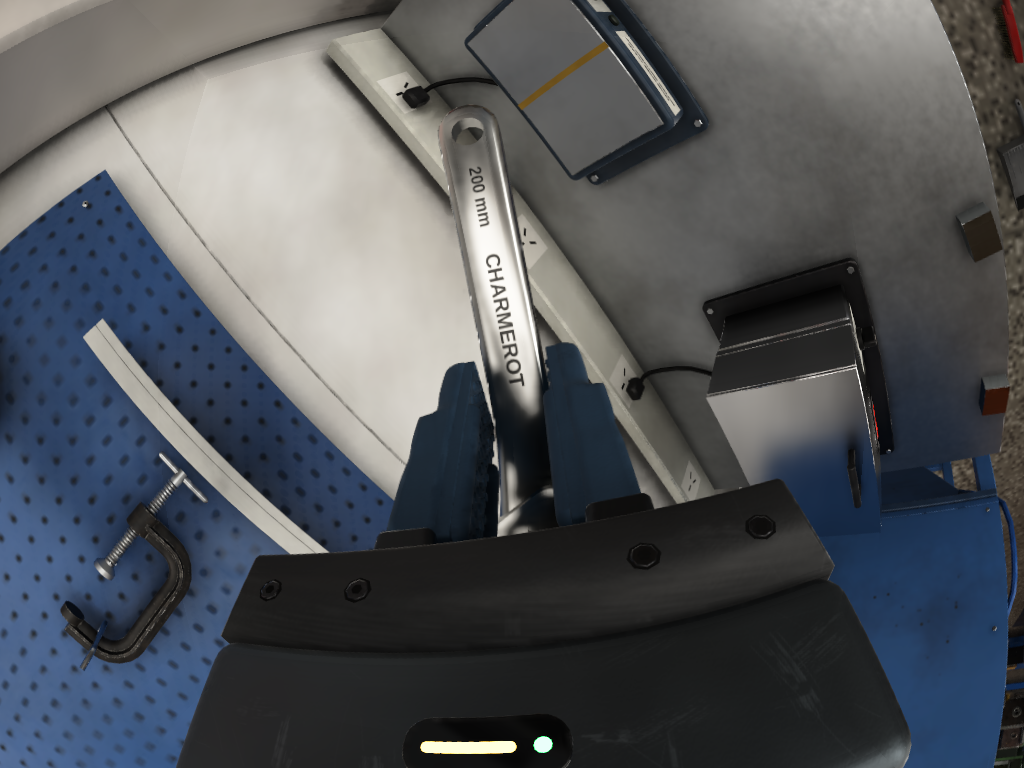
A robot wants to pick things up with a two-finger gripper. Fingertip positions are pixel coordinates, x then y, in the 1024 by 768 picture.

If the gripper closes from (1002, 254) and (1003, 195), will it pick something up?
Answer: No

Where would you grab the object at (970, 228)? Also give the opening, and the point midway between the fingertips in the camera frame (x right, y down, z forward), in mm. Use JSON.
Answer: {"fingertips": [[962, 253], [991, 202]], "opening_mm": 87, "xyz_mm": [602, -201, 332]}

